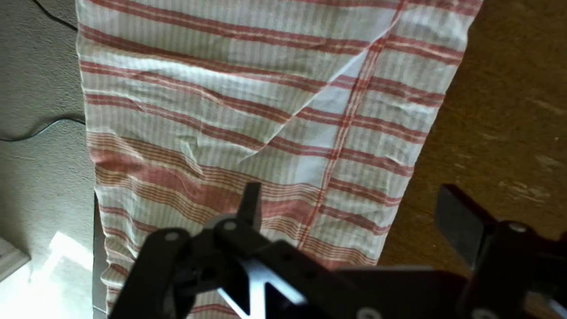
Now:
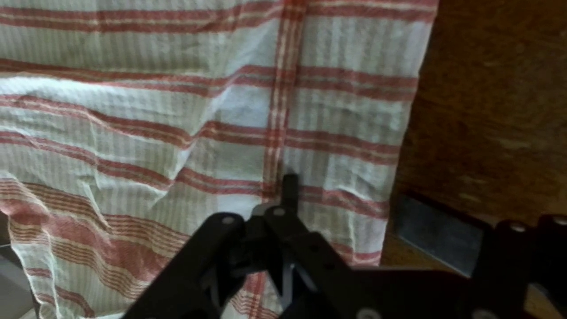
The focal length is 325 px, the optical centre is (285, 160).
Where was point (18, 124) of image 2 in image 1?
[131, 92]
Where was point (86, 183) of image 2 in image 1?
[185, 141]
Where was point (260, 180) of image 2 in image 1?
[331, 147]
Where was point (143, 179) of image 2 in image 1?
[240, 142]
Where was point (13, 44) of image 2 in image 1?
[147, 33]
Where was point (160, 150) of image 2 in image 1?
[257, 122]
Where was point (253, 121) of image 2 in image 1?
[335, 109]
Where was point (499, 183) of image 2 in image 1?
[478, 158]
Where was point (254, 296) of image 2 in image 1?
[306, 227]
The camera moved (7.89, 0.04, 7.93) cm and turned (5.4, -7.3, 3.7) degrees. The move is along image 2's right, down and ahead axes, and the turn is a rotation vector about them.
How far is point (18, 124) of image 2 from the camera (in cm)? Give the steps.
In image 1: (131, 92)
Lens distortion: small
Corrected for the turn = (131, 92) rotated by (-5.4, 7.3, -3.7) degrees = (178, 134)
Parallax in x = 178 - 18 = 160 px
Pixels from centre = 178 - 285 = -107 px
Depth = (focal length · move right - pixels from centre · move ahead) / parallax = (325 · 7.89 - (-107) · 7.93) / 160 = (2564.25 - (-848.51)) / 160 = 3412.76 / 160 = 21.3 cm
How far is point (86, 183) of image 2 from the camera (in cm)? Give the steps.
In image 1: (185, 141)
Lens distortion: small
Corrected for the turn = (185, 141) rotated by (-5.4, 7.3, -3.7) degrees = (229, 177)
Parallax in x = 229 - 86 = 143 px
Pixels from centre = 229 - 285 = -56 px
Depth = (focal length · move right - pixels from centre · move ahead) / parallax = (325 · 7.89 - (-56) · 7.93) / 143 = (2564.25 - (-444.08)) / 143 = 3008.33 / 143 = 21.0 cm
